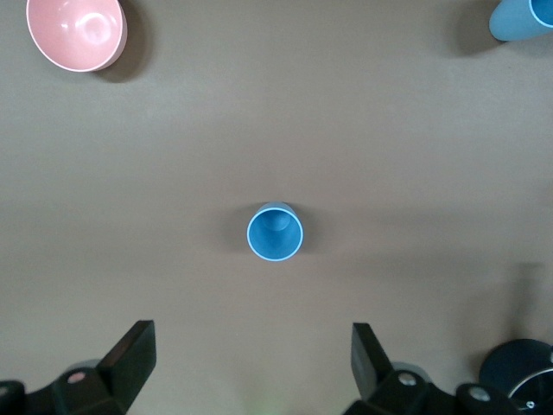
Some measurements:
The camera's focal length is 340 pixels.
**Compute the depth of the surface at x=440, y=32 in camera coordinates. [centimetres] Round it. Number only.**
50

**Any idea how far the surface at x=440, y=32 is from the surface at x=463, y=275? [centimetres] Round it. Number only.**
40

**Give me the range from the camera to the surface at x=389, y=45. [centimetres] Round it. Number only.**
51

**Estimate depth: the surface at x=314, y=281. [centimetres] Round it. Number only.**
60

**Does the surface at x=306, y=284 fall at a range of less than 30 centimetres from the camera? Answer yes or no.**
No.

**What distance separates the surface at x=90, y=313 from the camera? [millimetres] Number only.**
627

